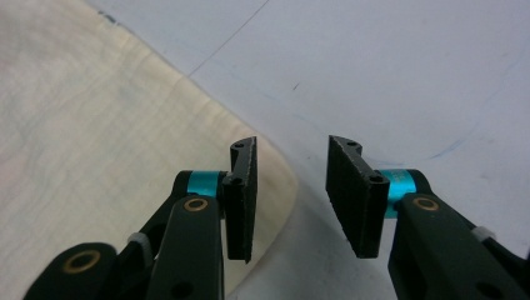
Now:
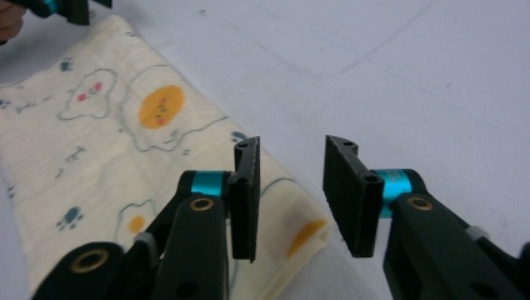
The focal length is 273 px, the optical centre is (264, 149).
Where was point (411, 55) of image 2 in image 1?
[261, 49]
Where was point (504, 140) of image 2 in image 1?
hidden
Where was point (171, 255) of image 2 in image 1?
on the gripper
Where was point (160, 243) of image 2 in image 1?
on the gripper
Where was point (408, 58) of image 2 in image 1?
[256, 53]
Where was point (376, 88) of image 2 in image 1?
[217, 98]
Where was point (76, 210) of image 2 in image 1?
out of view
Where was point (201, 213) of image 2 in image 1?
on the gripper
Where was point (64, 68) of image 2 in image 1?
out of view
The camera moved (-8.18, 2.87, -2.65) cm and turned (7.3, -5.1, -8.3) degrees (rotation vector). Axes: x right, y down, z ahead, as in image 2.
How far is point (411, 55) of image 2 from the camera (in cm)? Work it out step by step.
In image 1: (261, 49)
Lens distortion: small
With the camera's turn undone = (261, 49) rotated by (-7.3, 5.1, 8.3) degrees = (297, 89)
Parallax in x = 297 − 411 = -114 px
Pixels from centre = 297 − 264 = 33 px
Depth = (focal length × move right − pixels from centre × move ahead) / parallax = (273 × (-8.18) − 33 × (-2.65)) / (-114) = (-2233.14 − (-87.45)) / (-114) = -2145.69 / (-114) = 18.8 cm
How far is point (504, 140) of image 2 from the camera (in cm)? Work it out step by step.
In image 1: hidden, so can't triangulate
Depth by eye ≈ 14.0 cm
